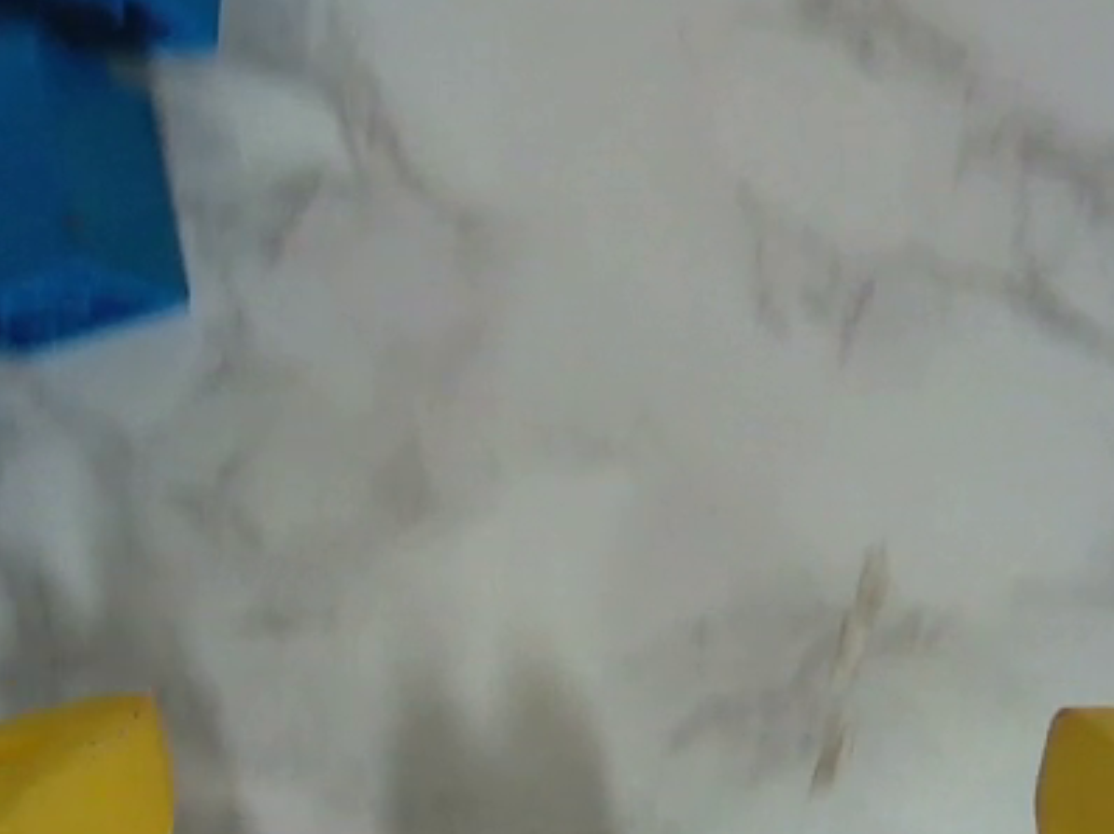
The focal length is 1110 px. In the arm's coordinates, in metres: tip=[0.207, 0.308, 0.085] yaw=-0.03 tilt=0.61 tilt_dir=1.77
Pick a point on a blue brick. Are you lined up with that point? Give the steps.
Blue brick: pixel (12, 160)
Where the gripper would land if it went straight down: (684, 656)
Offset right in the picture ~ -0.091 m
Offset up in the picture ~ 0.070 m
Picture right, in the arm's axes = (cos(yaw), sin(yaw)) = (cos(-0.03), sin(-0.03)) = (1.000, -0.030)
Picture up, in the arm's axes = (-sin(yaw), cos(yaw)) = (0.030, 1.000)
Move = offset right * picture right + offset up * picture up = -0.091 * (1.000, -0.030) + 0.070 * (0.030, 1.000) = (-0.089, 0.073) m
Goal = tip + move = (0.207, 0.308) + (-0.089, 0.073) = (0.118, 0.381) m
Distance to move = sqrt((-0.089)**2 + 0.073**2) = 0.115 m
Lined up (within 0.02 m)? 0.115 >= 0.02, so no
